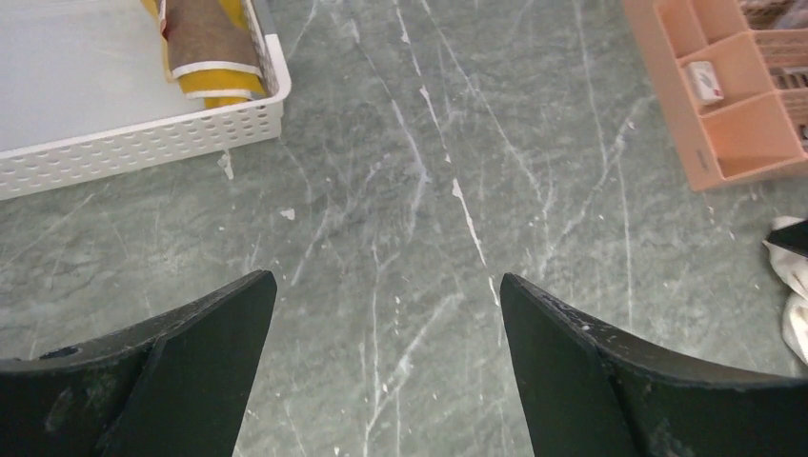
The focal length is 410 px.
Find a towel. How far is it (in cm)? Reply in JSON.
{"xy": [209, 51], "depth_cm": 35.6}
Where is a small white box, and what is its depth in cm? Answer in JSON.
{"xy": [705, 85], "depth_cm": 51.1}
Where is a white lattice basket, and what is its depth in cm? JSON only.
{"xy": [116, 111], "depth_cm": 38.8}
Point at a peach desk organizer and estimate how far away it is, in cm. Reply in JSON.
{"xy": [738, 145], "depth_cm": 51.3}
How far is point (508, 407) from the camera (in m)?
0.403
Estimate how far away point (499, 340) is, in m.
0.418
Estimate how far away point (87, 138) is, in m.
0.307
